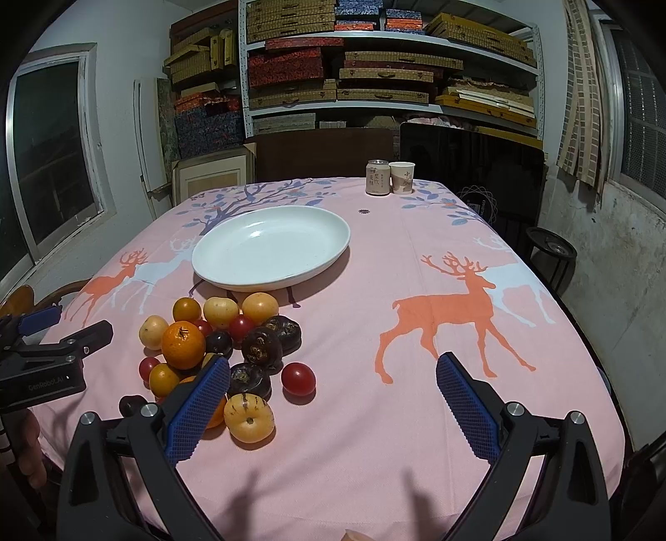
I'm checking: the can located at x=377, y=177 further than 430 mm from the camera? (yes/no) yes
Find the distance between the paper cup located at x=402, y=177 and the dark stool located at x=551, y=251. Around 102.7 cm.
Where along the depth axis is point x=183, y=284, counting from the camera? Roughly 35.6 cm.
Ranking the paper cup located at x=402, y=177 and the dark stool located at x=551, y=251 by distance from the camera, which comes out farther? The dark stool.
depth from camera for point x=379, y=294 Its depth is about 32.4 cm.
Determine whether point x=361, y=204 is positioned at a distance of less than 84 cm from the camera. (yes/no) yes
